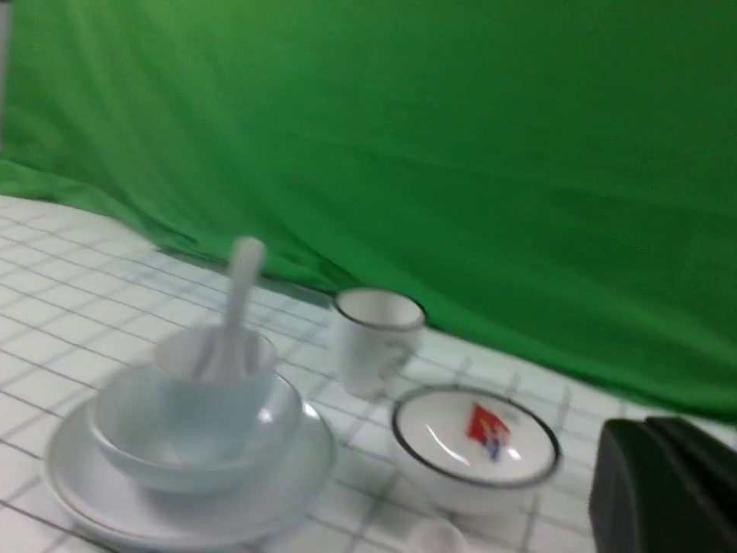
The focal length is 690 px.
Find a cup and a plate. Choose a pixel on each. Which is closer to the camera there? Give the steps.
Cup: pixel (379, 317), depth ~ 57.8 cm
Plate: pixel (147, 519), depth ~ 39.6 cm
Compare the depths: 39.6 < 57.8
Closer: plate
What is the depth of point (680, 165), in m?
0.60
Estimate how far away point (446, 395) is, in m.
0.51
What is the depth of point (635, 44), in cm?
59.0
